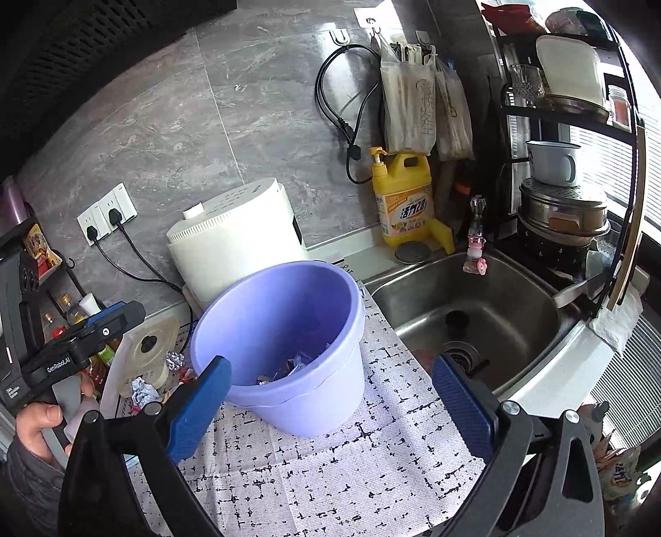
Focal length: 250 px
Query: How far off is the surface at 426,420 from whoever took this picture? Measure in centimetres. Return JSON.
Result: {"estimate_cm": 26.8}
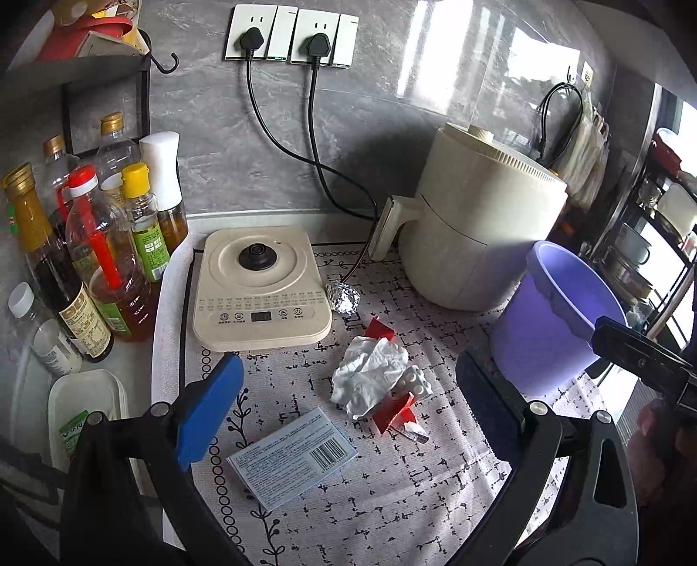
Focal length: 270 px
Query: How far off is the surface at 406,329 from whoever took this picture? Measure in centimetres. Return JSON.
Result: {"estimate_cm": 36.8}
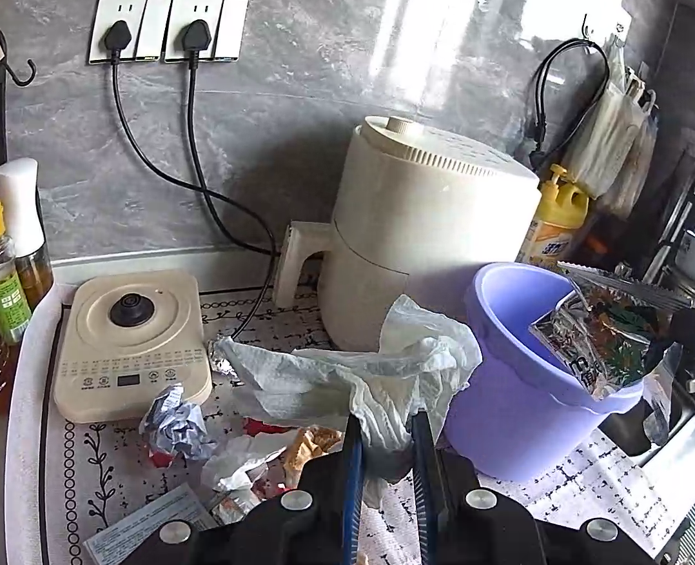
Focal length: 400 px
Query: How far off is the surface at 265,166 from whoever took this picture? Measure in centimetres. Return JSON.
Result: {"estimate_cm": 49.8}
